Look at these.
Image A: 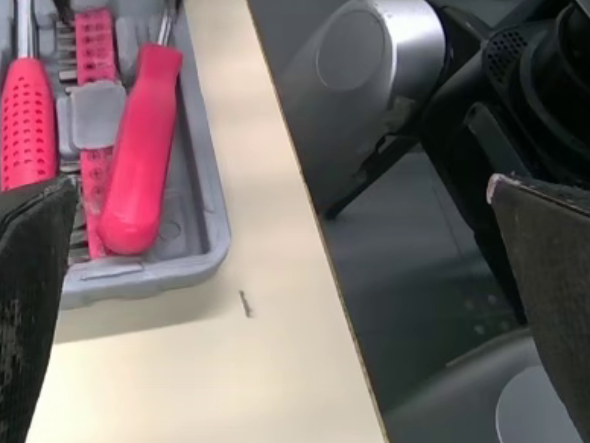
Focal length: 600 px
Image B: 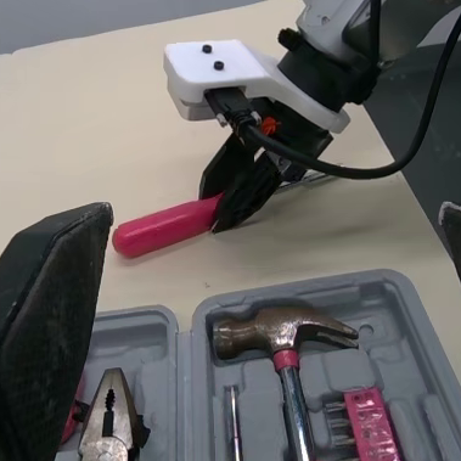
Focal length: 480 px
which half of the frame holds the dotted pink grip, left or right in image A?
left
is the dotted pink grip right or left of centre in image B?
left
